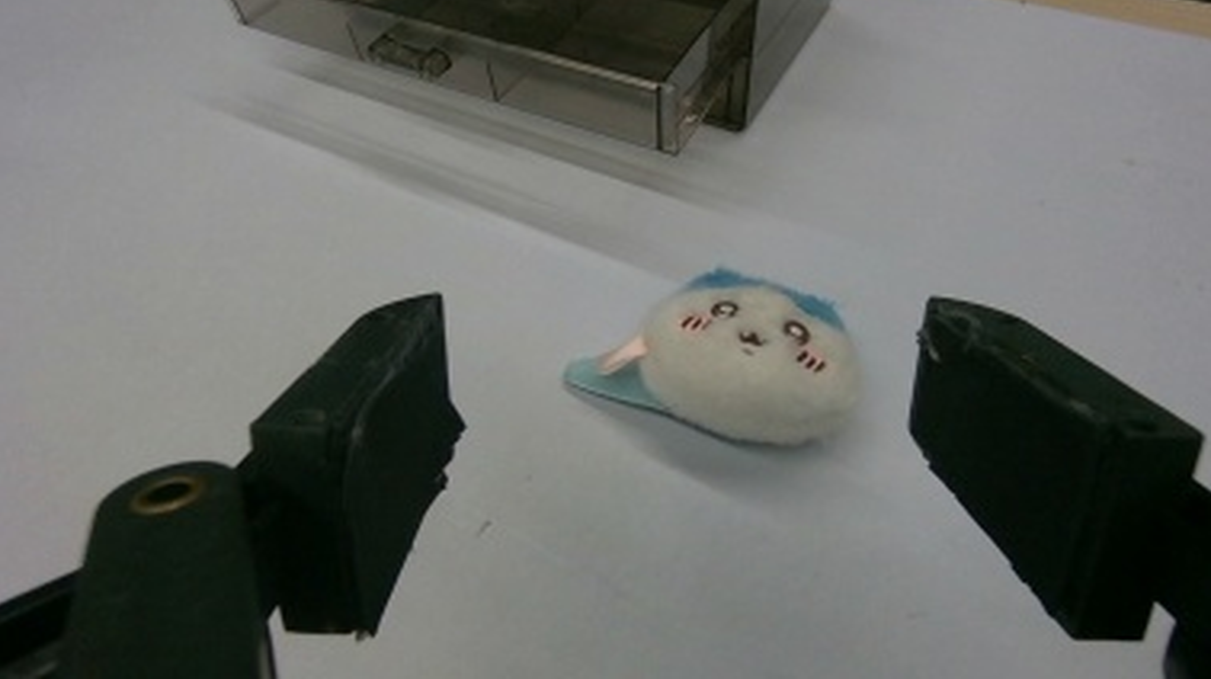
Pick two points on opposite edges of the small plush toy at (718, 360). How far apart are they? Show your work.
True span ~ 4.9 cm
Endpoints: (697, 425), (746, 276)
Span in pixels = sqrt((746 - 697)**2 + (425 - 276)**2) = 157 px
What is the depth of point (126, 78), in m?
0.361
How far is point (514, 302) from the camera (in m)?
0.252
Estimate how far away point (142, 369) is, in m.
0.238
